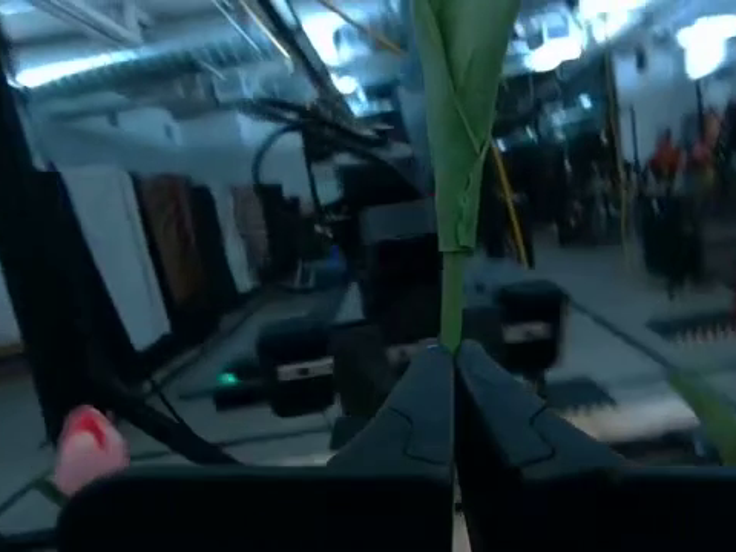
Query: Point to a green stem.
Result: (456,154)
